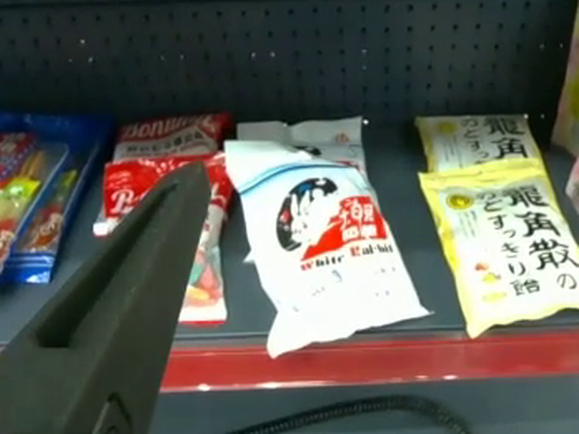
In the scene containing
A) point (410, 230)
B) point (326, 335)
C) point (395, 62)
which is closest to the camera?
point (326, 335)

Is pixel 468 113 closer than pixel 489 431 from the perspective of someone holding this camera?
Yes

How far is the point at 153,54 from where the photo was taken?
0.601m

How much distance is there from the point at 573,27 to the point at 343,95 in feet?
0.844

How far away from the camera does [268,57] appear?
59.2 cm

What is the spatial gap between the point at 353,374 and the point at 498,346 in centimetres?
12.3

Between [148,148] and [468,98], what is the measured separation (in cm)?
35.7

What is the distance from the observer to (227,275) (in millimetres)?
511

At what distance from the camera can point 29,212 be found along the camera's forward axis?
0.557 meters

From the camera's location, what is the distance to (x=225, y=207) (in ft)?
1.784

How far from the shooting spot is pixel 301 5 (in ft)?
1.796

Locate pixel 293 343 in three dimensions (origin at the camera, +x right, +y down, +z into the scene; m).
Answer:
(0.005, 0.099, 0.432)

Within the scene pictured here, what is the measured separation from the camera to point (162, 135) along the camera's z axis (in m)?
0.627

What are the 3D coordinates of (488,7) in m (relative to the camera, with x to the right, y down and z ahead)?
(0.201, -0.213, 0.529)

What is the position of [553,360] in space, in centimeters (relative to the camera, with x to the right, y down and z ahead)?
(22.5, 12.3, 44.1)

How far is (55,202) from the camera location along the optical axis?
22.94 inches

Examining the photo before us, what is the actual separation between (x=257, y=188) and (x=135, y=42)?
0.735 ft

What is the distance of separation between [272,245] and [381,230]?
97mm

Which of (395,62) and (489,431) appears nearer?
(395,62)

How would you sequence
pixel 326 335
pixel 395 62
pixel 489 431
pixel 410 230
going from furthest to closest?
pixel 489 431
pixel 395 62
pixel 410 230
pixel 326 335

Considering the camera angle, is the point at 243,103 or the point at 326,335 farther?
the point at 243,103

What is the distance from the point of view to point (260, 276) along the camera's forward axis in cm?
48.7

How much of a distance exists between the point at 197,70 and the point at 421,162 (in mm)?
261
